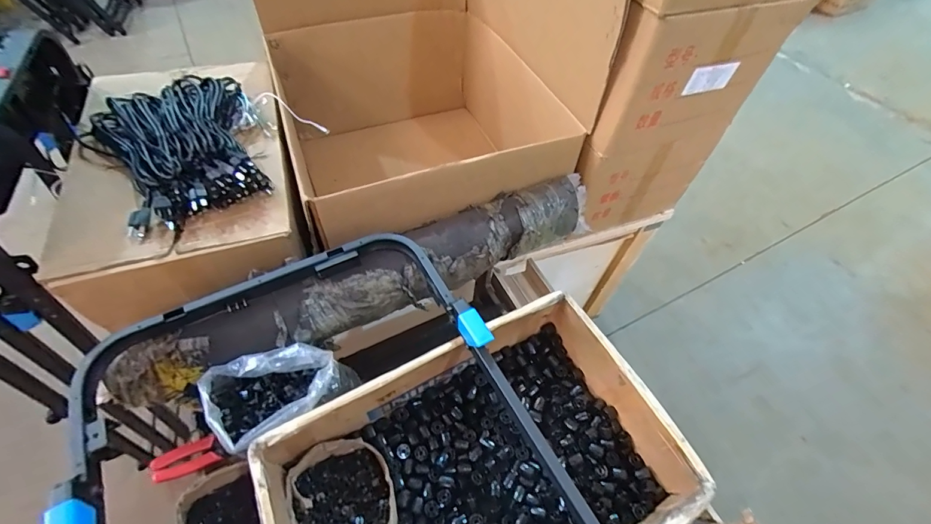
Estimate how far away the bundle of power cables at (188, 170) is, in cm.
73.5
